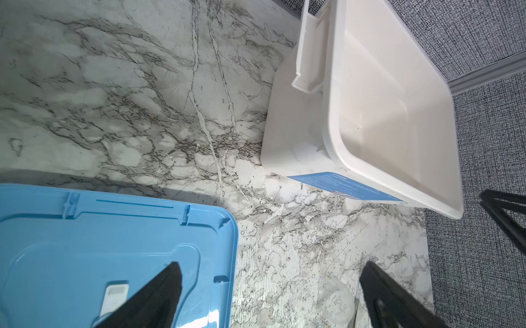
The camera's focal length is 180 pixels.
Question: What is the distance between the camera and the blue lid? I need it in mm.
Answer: about 180 mm

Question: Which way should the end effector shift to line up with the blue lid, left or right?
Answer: left

